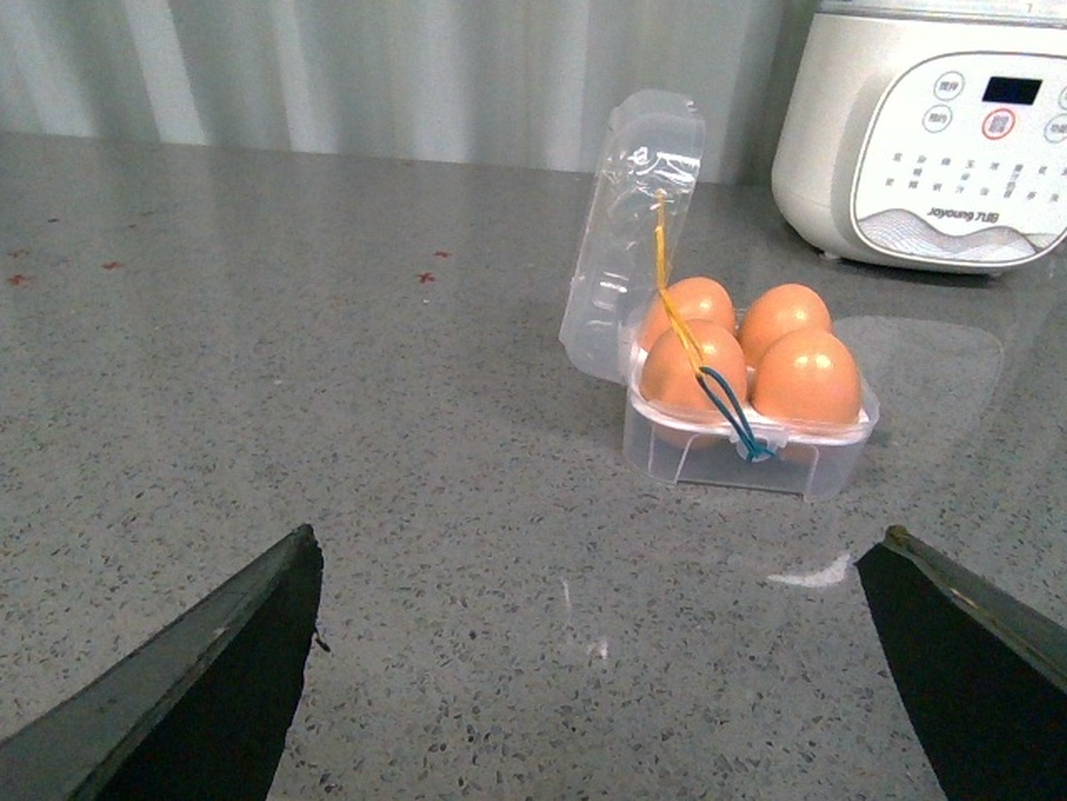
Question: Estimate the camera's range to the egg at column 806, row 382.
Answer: The depth is 24.7 cm.

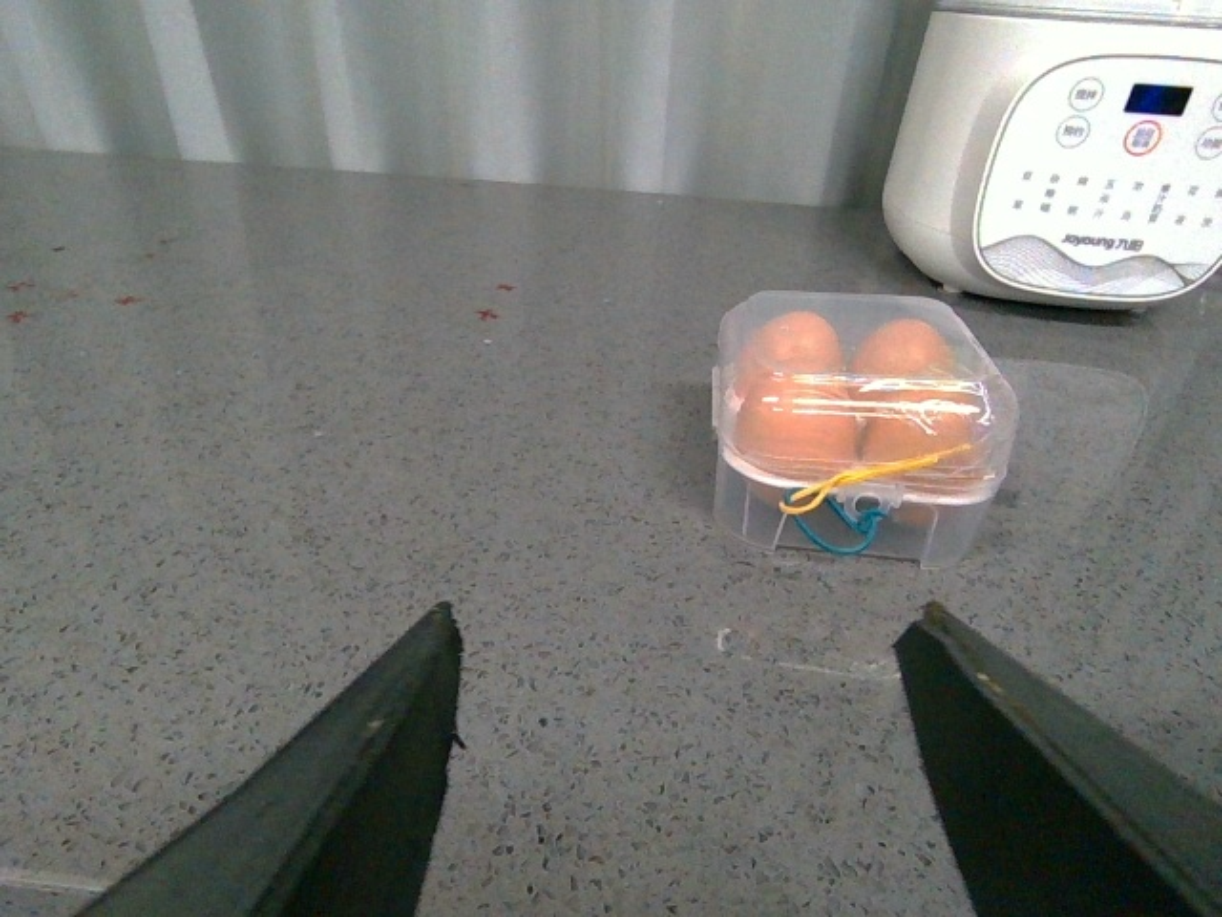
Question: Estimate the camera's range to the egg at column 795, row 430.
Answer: The depth is 24.9 cm.

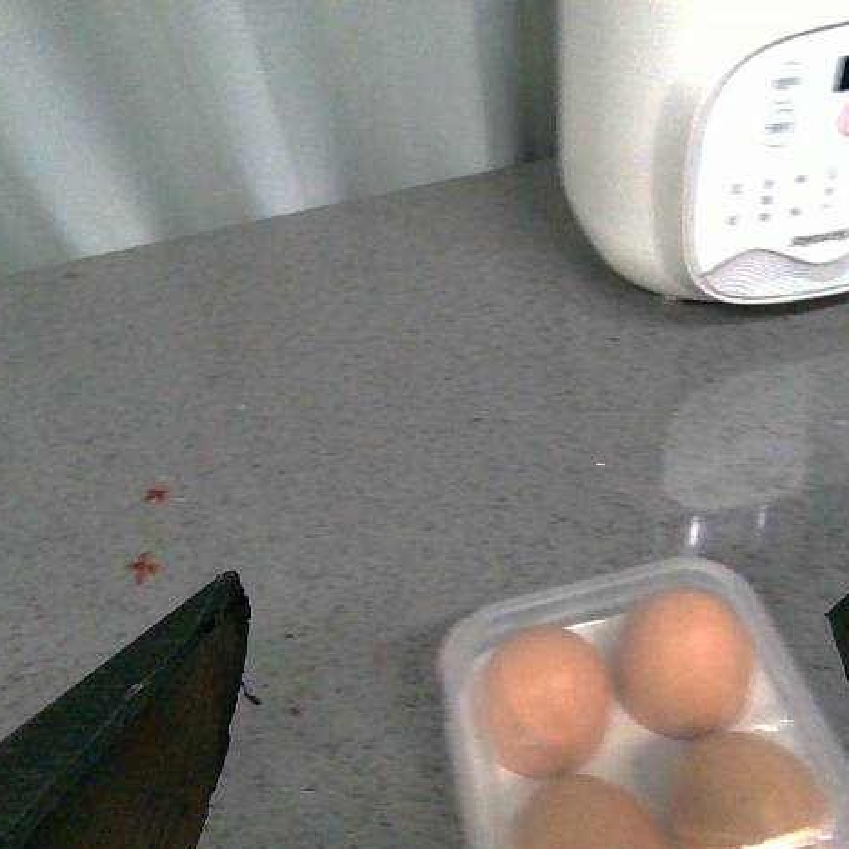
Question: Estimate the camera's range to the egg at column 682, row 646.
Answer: The depth is 20.3 cm.

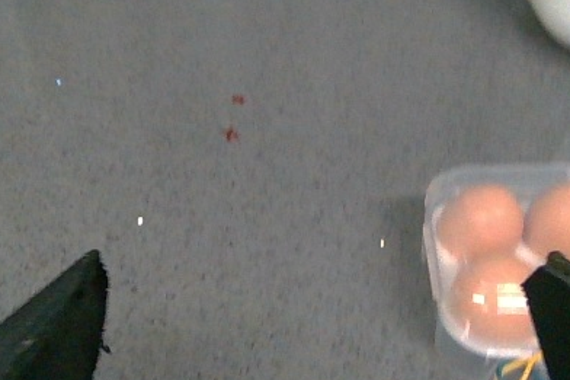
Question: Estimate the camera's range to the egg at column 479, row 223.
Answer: The depth is 28.5 cm.

